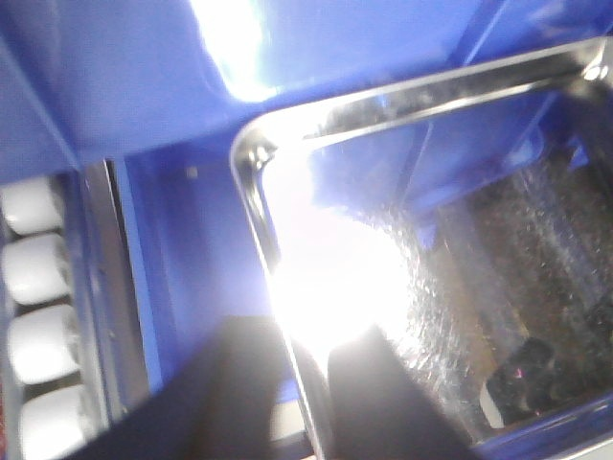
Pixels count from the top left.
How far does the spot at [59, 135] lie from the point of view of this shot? 217 millimetres
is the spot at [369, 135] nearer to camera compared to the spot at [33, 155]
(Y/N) N
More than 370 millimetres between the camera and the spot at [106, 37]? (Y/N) N
